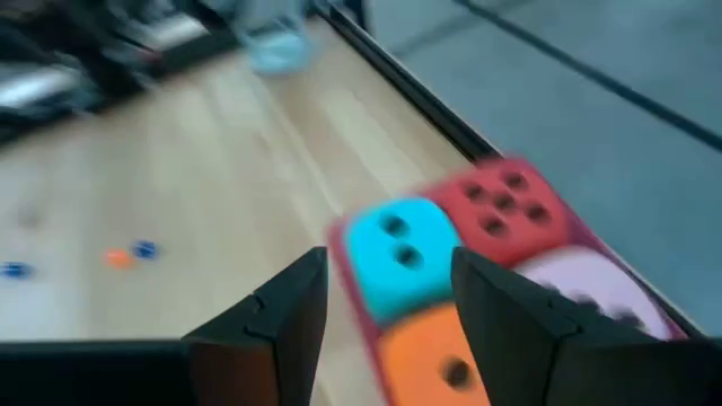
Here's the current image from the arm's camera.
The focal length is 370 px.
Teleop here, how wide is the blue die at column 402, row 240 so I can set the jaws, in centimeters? ~8 cm
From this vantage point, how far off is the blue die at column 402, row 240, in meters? ~0.26 m
